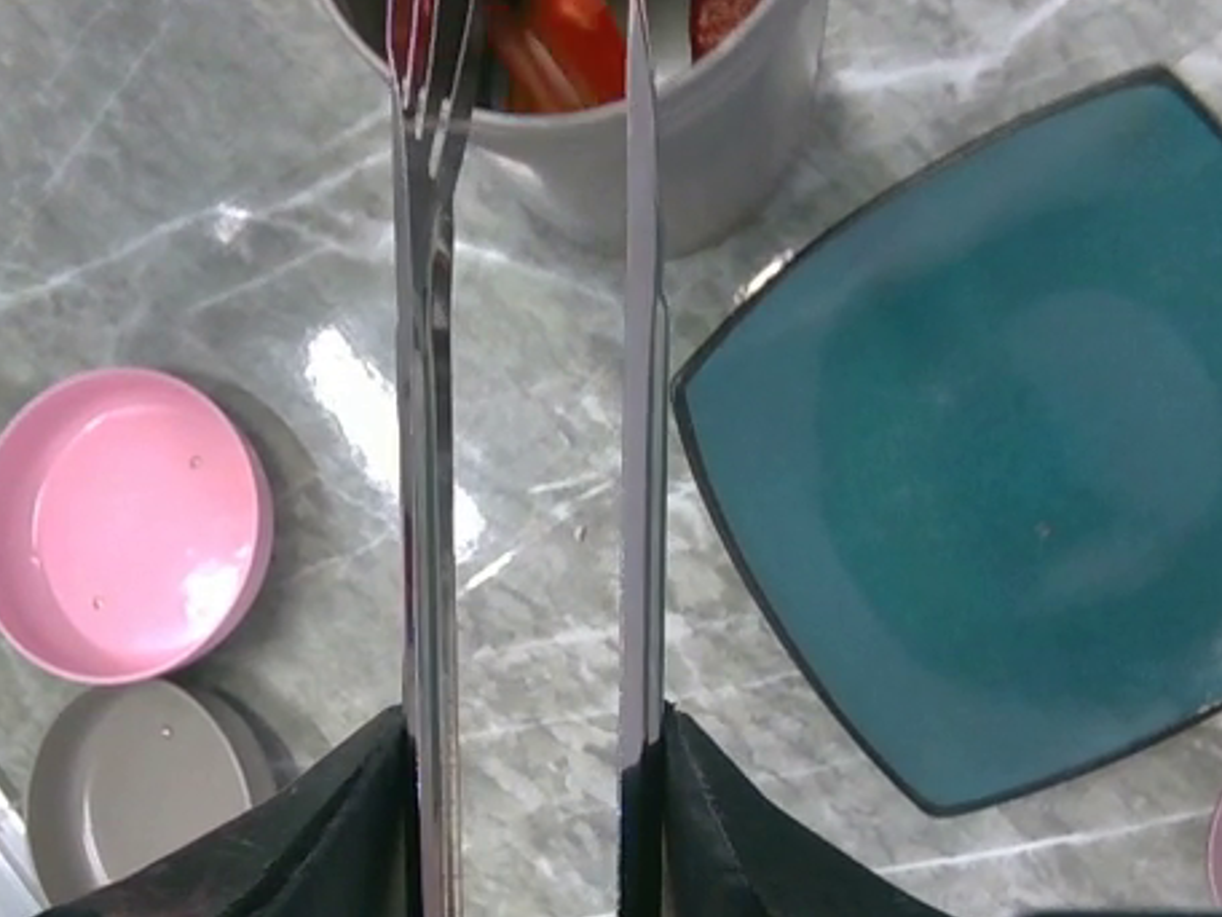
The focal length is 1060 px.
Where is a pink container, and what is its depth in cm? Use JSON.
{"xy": [119, 524], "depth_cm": 39.2}
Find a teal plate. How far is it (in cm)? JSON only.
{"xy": [1049, 457], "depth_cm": 32.4}
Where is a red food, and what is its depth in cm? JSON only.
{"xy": [716, 9], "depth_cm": 31.2}
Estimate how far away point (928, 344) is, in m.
0.324
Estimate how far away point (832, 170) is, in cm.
33.6
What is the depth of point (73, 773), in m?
0.414
